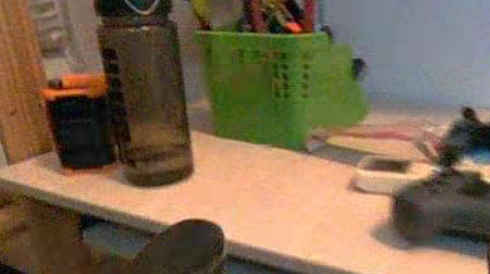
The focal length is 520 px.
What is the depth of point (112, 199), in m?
0.497
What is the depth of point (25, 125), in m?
0.608
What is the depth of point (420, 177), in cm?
45.1
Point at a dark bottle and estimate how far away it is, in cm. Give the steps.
Location: (142, 68)
Opposite edges: (102, 64), (181, 53)
Apparent size = √((181 − 102)² + (64 − 53)²) = 80 px
Actual size ≈ 7.1 cm
Distance = focal length × actual size / apparent size = 520 × 7.1 / 80 = 46.1 cm
